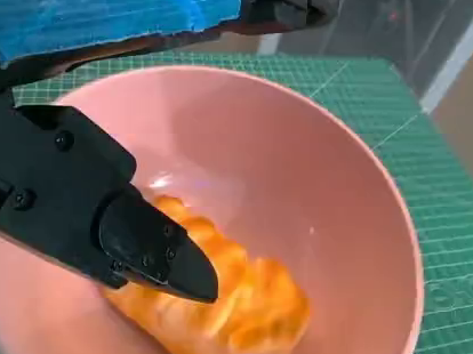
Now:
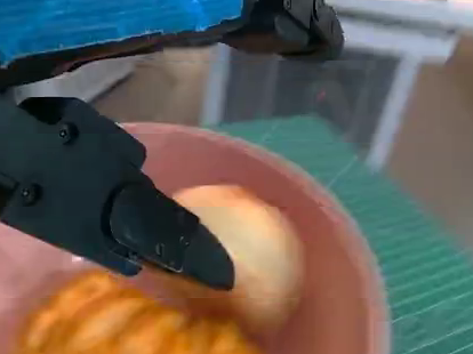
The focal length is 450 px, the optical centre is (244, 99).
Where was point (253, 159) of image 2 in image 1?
[325, 122]
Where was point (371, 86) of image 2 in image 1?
[447, 18]
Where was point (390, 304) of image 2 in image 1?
[424, 268]
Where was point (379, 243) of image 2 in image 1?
[425, 206]
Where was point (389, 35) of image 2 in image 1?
out of view
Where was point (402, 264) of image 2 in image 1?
[443, 231]
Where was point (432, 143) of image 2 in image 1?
out of view
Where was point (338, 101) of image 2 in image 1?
[408, 28]
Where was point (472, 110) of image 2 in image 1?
out of view
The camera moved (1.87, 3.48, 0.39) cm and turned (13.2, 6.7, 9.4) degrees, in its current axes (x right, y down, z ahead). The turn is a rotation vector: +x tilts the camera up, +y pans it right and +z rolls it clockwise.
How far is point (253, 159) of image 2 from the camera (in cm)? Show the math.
Same point in image 1: (325, 122)
Lens distortion: small
Corrected for the turn = (325, 122) rotated by (-13.2, -6.7, -9.4) degrees = (285, 218)
Shift in y = 218 - 159 = 59 px
Pixels from centre = 218 - 99 = 119 px
Depth = (focal length × move down - pixels from centre × move ahead) / shift = (450 × 3.48 - 119 × 0.39) / 59 = (1566 - 46.41) / 59 = 1519.59 / 59 = 25.8 cm
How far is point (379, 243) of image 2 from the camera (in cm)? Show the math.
Same point in image 1: (425, 206)
Lens distortion: small
Corrected for the turn = (425, 206) rotated by (-13.2, -6.7, -9.4) degrees = (402, 287)
Shift in y = 287 - 243 = 44 px
Pixels from centre = 287 - 99 = 188 px
Depth = (focal length × move down - pixels from centre × move ahead) / shift = (450 × 3.48 - 188 × 0.39) / 44 = (1566 - 73.32) / 44 = 1492.68 / 44 = 33.9 cm
